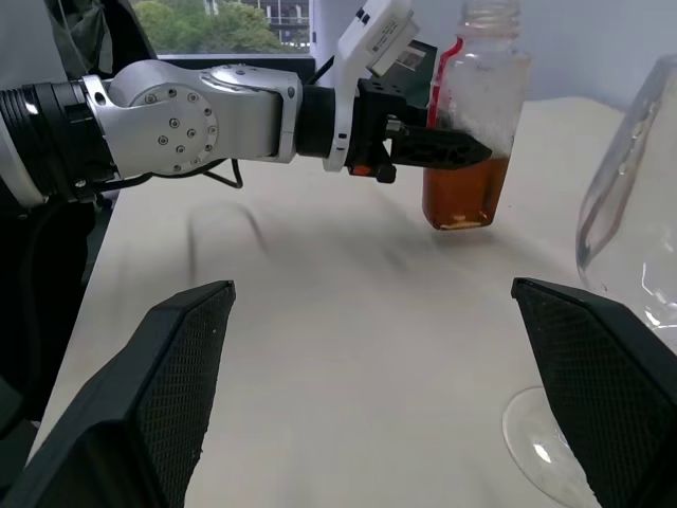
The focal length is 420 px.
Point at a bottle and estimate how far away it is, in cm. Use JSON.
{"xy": [482, 74], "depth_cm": 28.8}
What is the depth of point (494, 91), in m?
0.29
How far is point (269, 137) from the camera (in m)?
0.29
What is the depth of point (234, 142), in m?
0.28
